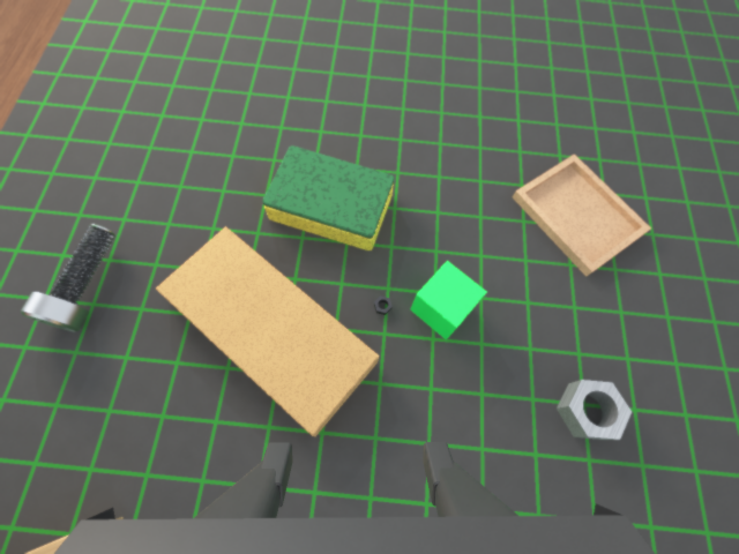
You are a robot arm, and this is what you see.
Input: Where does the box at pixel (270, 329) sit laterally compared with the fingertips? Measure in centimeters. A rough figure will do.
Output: Left: 6 centimeters.
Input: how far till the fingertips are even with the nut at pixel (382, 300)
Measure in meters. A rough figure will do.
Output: Approx. 0.20 meters.
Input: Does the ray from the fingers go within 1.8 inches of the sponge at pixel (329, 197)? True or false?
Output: False.
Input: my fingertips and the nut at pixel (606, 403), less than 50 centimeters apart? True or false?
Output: True.
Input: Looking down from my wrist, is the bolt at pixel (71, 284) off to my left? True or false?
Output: True.
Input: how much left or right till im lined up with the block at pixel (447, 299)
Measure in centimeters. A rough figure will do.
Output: Right: 6 centimeters.
